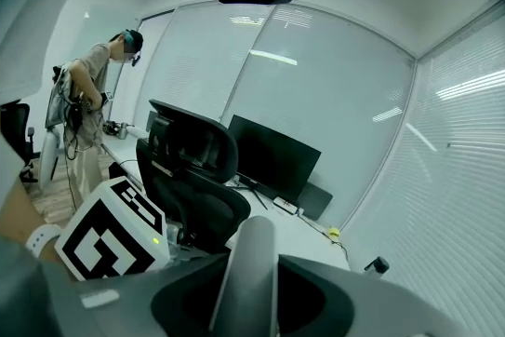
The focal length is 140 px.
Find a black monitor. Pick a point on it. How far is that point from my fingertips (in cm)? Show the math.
Where the fingertips would meet: pixel (244, 248), depth ~ 10.7 cm
Black monitor: pixel (273, 160), depth ~ 89.3 cm
Forward = object depth - fingertip depth = 89.3 - 10.7 = 78.6 cm
Right of the fingertips ~ 14.2 cm
Down from the fingertips ~ -20.0 cm
Straight-line distance = sqrt(forward**2 + right**2 + down**2) = sqrt(78.6**2 + 14.2**2 + (-20.0)**2) = 82.3 cm
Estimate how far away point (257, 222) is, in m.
0.112
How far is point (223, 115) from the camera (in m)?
1.074
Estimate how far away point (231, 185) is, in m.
1.067
